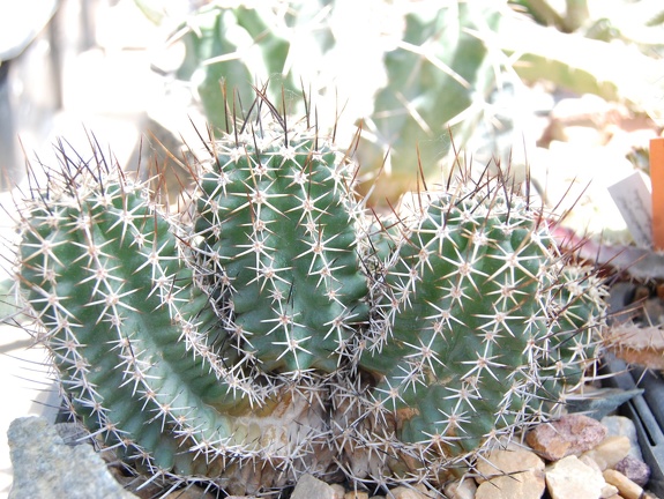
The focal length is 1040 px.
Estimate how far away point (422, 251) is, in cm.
26.8
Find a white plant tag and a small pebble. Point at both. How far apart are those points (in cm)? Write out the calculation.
White plant tag: pixel (635, 206), depth ~ 37.9 cm
Small pebble: pixel (566, 437), depth ~ 31.6 cm
Gap in the image plane ~ 8.3 cm
Depth gap = 37.9 - 31.6 = 6.3 cm
Total distance = sqrt(gap in the image plane**2 + depth gap**2) = sqrt(8.3**2 + 6.3**2) = 10.4 cm
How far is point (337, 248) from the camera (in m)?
0.283
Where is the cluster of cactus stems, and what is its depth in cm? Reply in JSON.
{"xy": [298, 314], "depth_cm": 28.4}
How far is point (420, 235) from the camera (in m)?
0.271
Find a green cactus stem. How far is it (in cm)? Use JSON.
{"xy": [150, 339], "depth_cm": 27.1}
